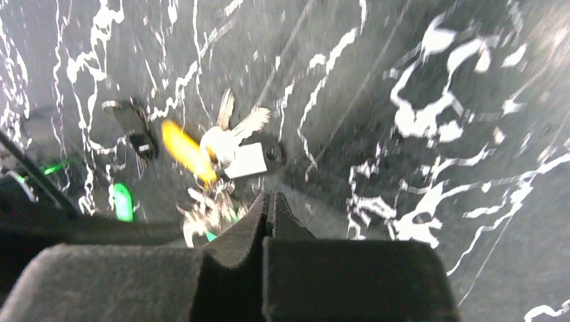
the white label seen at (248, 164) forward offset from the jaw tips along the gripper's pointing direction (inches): 1.1
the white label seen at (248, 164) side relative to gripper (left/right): left
